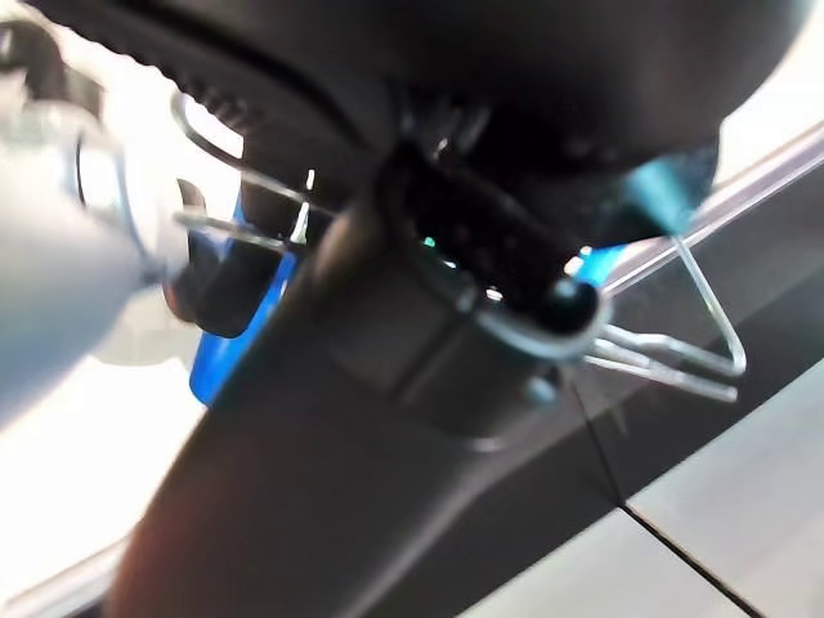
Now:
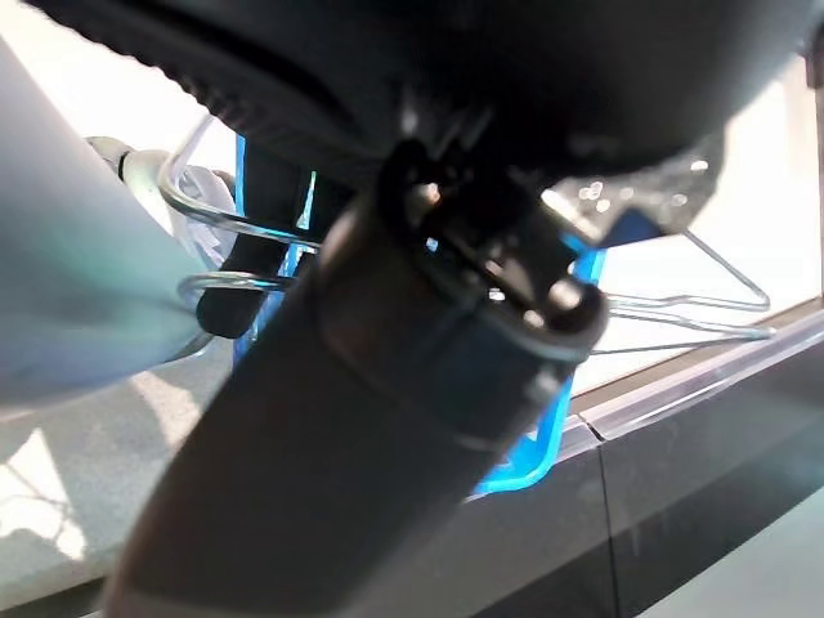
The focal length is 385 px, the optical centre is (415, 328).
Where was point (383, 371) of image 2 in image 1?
moved
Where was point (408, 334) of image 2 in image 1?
moved
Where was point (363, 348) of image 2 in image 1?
moved
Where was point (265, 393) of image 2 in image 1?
on the gripper
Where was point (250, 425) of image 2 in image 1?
on the gripper
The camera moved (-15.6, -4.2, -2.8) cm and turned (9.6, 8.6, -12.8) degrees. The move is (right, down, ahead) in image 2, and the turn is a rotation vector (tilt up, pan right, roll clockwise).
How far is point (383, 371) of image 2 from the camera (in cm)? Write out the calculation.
Same point in image 1: it moved, so can't triangulate
Depth ≈ 4.9 cm
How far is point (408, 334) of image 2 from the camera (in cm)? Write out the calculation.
Same point in image 1: it moved, so can't triangulate
Depth ≈ 4.8 cm
